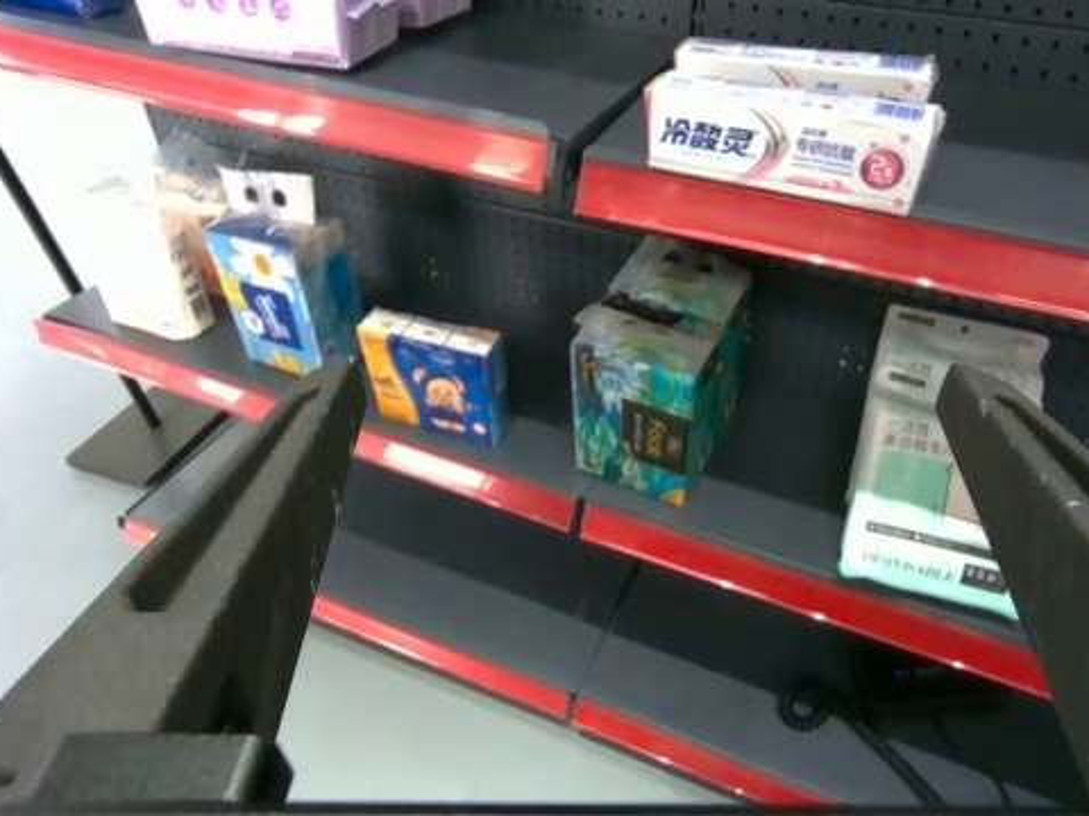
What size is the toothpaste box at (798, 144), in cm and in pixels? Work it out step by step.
Physical size ~ 18.4 cm
Edges: (649, 126), (926, 161)
Size in pixels = sqrt((926 - 649)**2 + (161 - 126)**2) = 279 px
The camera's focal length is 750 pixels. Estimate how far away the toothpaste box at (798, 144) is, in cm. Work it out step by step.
Depth = focal length * physical size / size in pixels = 750 * 18.4 / 279 = 49.5 cm
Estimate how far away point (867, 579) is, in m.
0.715
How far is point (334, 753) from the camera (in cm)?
105.6
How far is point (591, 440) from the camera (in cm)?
79.5
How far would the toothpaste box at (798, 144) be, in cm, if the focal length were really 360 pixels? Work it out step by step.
Depth = focal length * physical size / size in pixels = 360 * 18.4 / 279 = 23.7 cm
